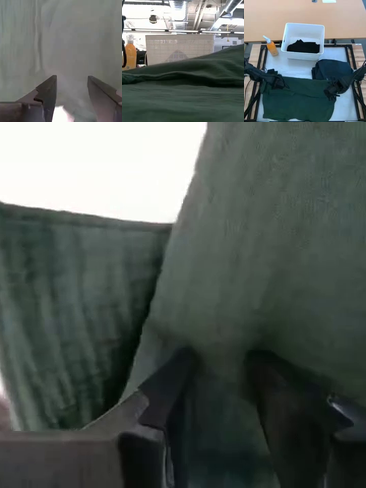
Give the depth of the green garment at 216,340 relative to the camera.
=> 0.106 m.
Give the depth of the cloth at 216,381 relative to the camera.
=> 0.111 m.
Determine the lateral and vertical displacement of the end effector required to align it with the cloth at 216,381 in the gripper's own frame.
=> Left by 0.002 m, then down by 0.006 m.
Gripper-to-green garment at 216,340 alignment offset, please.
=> Left by 0.003 m, then up by 0.009 m.
